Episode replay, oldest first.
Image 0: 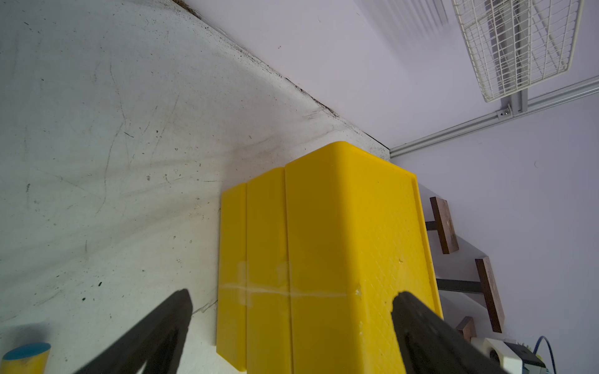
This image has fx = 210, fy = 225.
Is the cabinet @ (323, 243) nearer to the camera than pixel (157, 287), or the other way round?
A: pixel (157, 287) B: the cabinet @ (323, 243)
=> B
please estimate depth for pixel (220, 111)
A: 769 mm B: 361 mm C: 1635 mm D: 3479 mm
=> B
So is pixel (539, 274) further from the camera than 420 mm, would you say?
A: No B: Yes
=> B
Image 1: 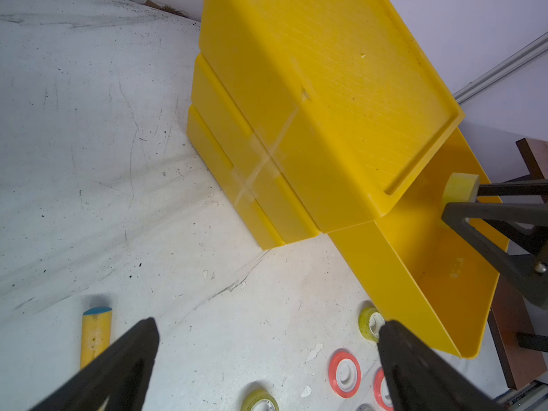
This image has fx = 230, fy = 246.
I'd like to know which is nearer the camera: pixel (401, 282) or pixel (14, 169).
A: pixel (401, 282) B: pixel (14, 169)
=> A
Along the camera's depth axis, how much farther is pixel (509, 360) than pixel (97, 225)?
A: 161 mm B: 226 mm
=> B
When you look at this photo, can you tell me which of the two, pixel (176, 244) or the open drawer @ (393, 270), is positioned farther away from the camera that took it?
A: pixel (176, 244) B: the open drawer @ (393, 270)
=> A
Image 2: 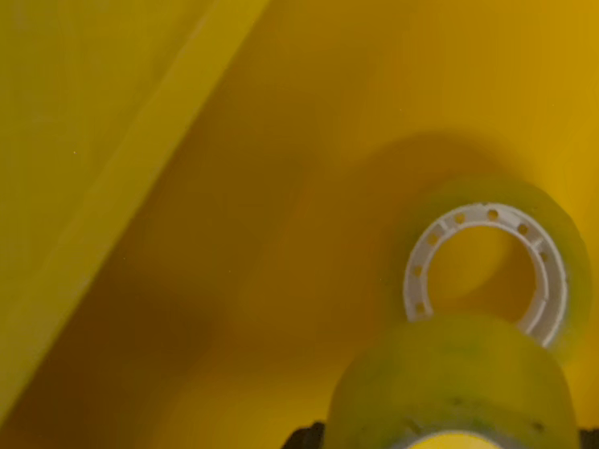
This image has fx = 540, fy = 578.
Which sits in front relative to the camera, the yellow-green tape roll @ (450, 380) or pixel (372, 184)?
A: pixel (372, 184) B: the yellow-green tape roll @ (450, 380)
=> B
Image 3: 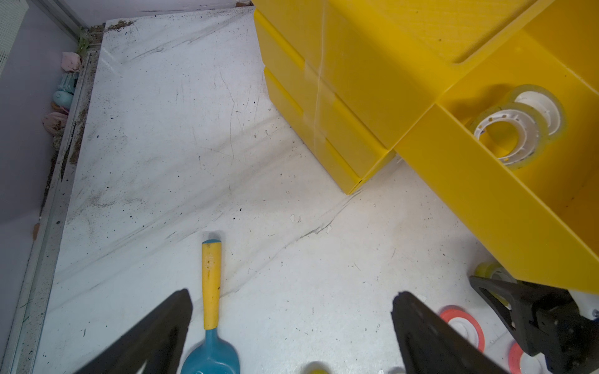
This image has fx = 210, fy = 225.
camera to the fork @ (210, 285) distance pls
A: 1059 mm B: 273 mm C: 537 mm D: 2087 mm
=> B
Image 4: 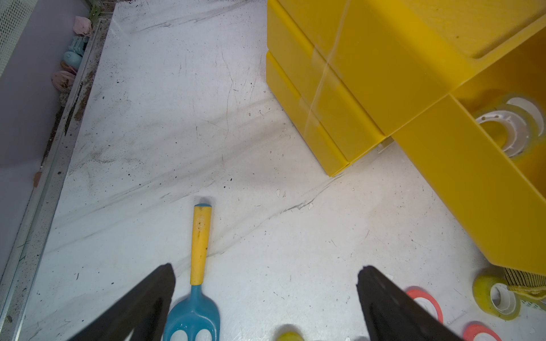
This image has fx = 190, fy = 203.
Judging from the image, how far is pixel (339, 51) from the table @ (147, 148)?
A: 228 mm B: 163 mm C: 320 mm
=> C
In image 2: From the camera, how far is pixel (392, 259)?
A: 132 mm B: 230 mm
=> A
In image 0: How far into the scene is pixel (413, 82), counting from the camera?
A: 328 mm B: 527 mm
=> B
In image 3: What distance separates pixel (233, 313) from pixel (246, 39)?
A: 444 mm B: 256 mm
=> A
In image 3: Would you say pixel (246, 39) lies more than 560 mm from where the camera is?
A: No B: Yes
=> A
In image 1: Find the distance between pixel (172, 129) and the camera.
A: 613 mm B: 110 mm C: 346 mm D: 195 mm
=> C
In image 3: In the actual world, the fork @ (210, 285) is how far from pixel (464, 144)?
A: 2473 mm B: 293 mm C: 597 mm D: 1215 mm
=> B
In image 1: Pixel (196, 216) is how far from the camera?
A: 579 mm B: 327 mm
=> B
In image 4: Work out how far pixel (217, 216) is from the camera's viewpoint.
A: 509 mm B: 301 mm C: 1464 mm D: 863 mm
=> B
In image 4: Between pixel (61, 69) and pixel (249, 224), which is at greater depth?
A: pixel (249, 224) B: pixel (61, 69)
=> B
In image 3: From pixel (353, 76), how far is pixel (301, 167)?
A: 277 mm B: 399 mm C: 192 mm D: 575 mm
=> C
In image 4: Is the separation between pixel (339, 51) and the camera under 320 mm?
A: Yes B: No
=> A
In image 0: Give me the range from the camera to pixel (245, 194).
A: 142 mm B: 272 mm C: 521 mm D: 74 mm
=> B
